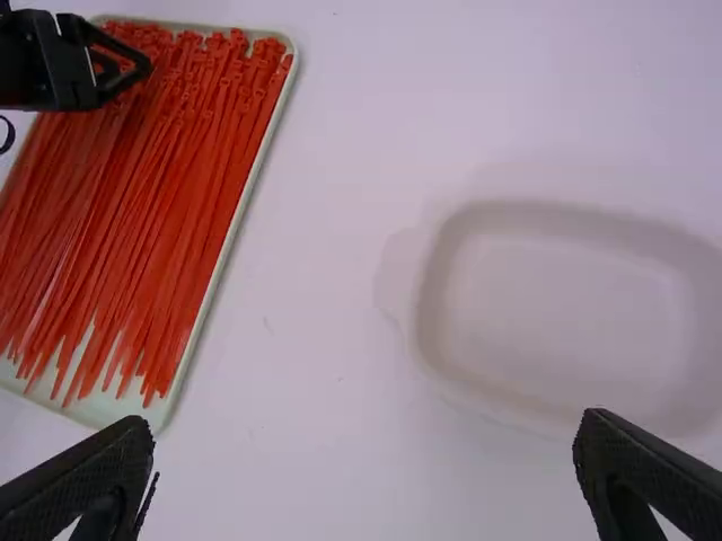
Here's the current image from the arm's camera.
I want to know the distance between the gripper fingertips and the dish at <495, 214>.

24.0 centimetres

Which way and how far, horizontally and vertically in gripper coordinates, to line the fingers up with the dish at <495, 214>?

right by 9.0 centimetres and down by 2.2 centimetres

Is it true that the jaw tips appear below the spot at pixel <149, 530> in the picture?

no

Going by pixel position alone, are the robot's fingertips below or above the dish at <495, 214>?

below

